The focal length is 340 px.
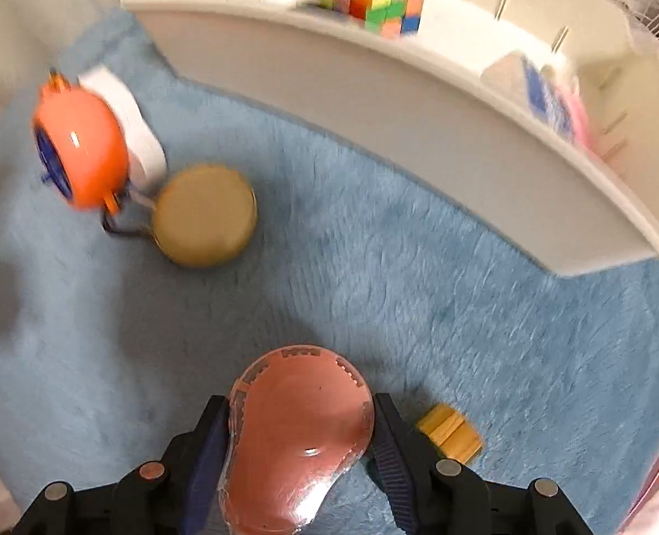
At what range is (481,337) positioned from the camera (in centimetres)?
15.9

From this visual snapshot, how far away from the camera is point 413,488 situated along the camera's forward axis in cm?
6.7

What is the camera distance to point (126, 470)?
0.140m

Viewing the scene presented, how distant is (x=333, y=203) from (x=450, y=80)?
3.69 inches

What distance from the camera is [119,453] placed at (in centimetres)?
14.3

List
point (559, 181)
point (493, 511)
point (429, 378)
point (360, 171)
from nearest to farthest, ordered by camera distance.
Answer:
point (493, 511) → point (559, 181) → point (429, 378) → point (360, 171)

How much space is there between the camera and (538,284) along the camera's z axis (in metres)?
0.166

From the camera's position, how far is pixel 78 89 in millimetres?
132

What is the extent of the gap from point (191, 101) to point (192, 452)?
0.217 metres

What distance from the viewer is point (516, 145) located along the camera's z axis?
10.5cm

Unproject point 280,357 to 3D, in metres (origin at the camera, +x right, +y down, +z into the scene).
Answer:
(-0.015, 0.029, 0.105)

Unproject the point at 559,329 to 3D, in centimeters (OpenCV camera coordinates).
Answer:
(13.1, 3.0, 15.9)

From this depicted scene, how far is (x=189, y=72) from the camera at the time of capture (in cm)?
18.9

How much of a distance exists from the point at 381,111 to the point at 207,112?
0.402ft

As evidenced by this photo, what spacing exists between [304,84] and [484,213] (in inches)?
4.30

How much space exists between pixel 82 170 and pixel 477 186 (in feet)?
0.607

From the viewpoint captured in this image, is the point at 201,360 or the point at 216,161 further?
the point at 216,161

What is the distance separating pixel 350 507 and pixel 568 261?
163 millimetres

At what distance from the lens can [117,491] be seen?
54 millimetres

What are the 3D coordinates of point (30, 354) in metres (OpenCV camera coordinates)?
(-0.199, 0.051, 0.158)

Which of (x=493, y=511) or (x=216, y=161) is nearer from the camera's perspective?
(x=493, y=511)

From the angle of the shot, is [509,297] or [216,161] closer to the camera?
[509,297]

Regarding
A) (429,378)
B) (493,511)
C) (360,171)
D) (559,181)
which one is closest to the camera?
(493,511)
